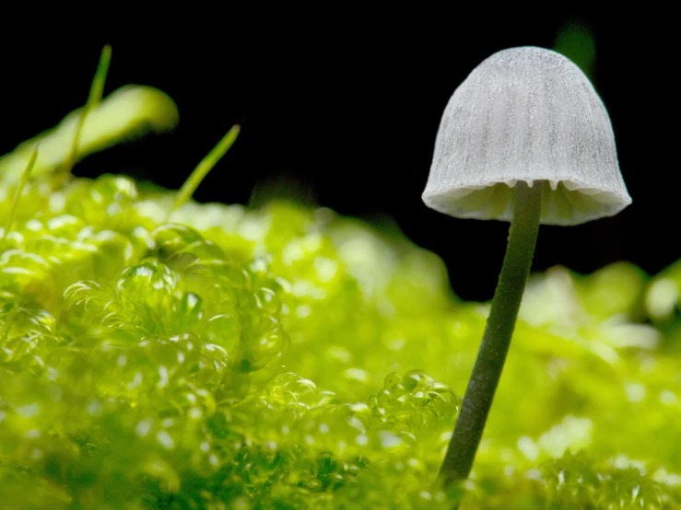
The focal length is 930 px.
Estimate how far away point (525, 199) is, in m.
0.049
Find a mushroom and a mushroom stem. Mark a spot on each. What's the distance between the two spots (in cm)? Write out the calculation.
Mushroom: at (522, 183), depth ≈ 4.9 cm
Mushroom stem: at (494, 335), depth ≈ 4.8 cm
Difference across the image ≈ 0.8 cm
Depth difference = 4.9 - 4.8 = 0.1 cm
Straight-line distance = sqrt(difference across the image^2 + depth difference^2) = sqrt(0.8^2 + 0.1^2) = 0.8 cm
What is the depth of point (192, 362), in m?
0.043
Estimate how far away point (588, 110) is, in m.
0.047
